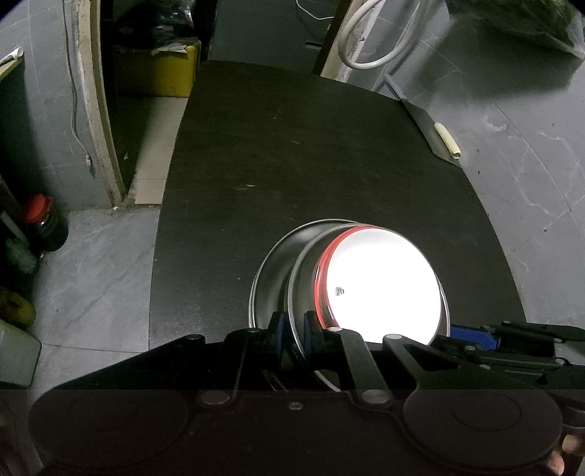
camera to the white bowl at column 384, row 286 distance pls
The scene depth at the white bowl at column 384, row 286 is 177 millimeters.
camera to the flat metal scraper at column 431, row 128 distance pls
The scene depth at the flat metal scraper at column 431, row 128 is 465 millimeters.
camera to the steel bowl at column 304, row 271 distance pls
The scene depth at the steel bowl at column 304, row 271 is 159 millimeters.
camera to the black table at column 329, row 176 distance pls
The scene depth at the black table at column 329, row 176 is 301 millimeters.
